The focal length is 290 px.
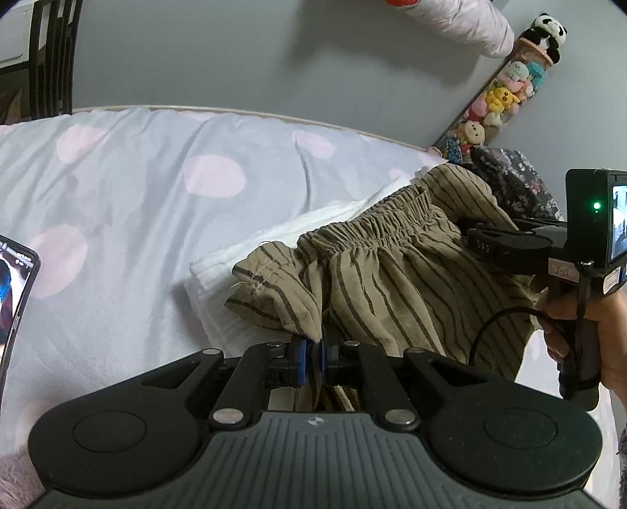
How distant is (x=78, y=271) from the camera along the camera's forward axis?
0.171m

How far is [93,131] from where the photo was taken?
23.7 centimetres

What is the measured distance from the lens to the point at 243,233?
263 mm

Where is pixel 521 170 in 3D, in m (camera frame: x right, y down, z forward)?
(0.364, -0.150, 0.387)

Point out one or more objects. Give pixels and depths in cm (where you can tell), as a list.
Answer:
- tan striped shorts (392,282)
- dotted bedsheet (129,188): 23.0 cm
- folded white cloth (220,282)

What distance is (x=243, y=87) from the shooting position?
1138 millimetres

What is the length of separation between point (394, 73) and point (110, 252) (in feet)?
5.306

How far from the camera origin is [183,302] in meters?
0.201

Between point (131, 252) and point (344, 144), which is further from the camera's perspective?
point (344, 144)

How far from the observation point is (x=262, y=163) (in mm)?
332

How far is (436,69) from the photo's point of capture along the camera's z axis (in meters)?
1.321

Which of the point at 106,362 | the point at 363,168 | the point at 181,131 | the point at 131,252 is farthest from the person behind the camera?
the point at 363,168

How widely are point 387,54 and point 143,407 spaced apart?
1609 mm

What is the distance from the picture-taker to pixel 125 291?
0.184 m

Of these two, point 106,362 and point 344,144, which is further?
point 344,144

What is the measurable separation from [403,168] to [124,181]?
46.0 cm

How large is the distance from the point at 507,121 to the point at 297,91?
1.464 meters

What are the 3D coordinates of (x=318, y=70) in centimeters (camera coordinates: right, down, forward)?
(2.2, -90.7, 117.8)
